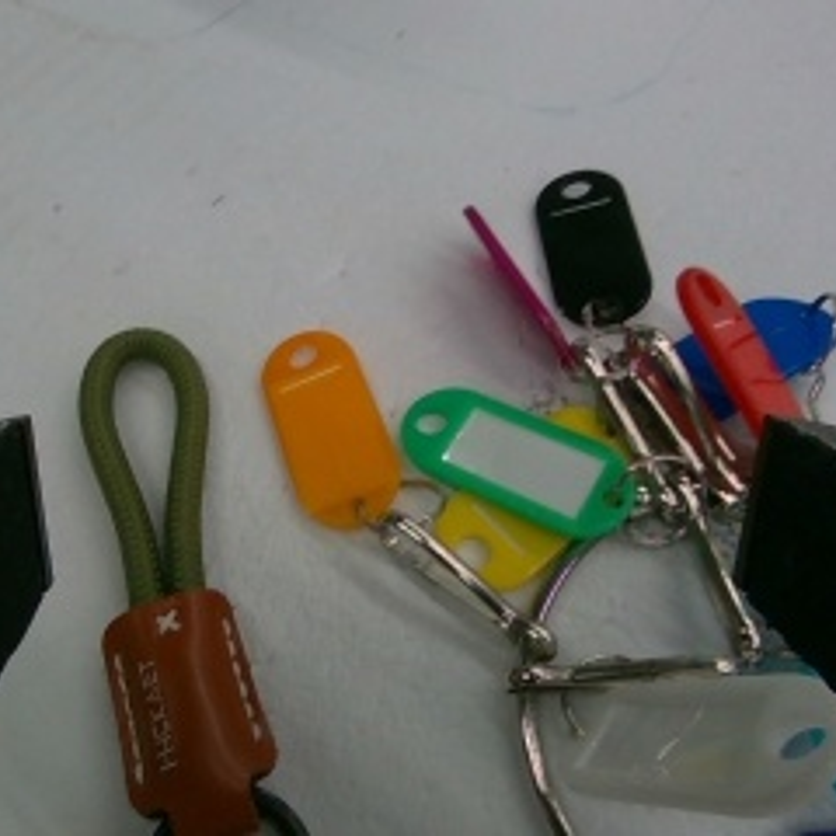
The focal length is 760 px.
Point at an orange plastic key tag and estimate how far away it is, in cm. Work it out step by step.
Pixel: (339, 444)
Endpoints: (284, 446), (377, 415)
Span in pixels = sqrt((377 - 284)**2 + (446 - 415)**2) = 98 px
True span ~ 2.0 cm
Depth = focal length * true span / span in pixels = 760 * 2.0 / 98 = 15.5 cm
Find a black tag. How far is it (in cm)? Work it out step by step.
Pixel: (583, 217)
Endpoints: (548, 259), (636, 237)
Span in pixels = sqrt((636 - 548)**2 + (259 - 237)**2) = 91 px
True span ~ 2.0 cm
Depth = focal length * true span / span in pixels = 760 * 2.0 / 91 = 16.7 cm
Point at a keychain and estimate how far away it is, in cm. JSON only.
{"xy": [200, 750], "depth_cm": 11.8}
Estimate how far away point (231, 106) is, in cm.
22.4
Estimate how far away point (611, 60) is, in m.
0.223
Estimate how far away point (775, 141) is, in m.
0.200
